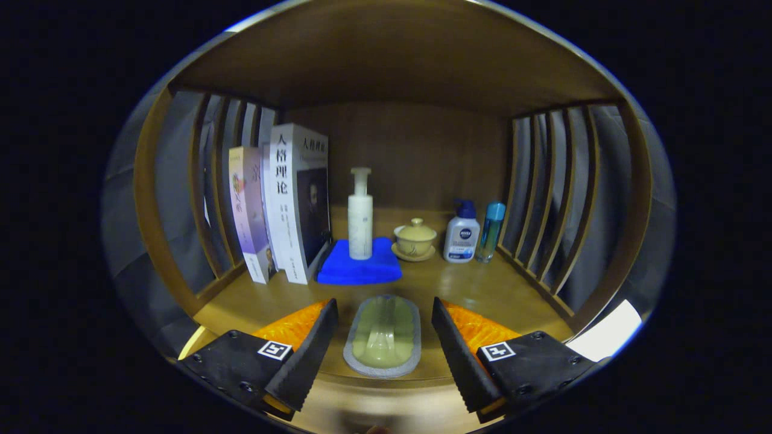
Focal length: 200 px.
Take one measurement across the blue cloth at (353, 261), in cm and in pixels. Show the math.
Real span ≈ 12.4 cm
Edge pixels: (323, 264), (397, 259)
Span in the image = √((397 − 323)² + (264 − 259)²) = 74 px
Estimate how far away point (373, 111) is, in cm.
34.8
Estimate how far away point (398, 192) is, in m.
0.411
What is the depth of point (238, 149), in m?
0.186
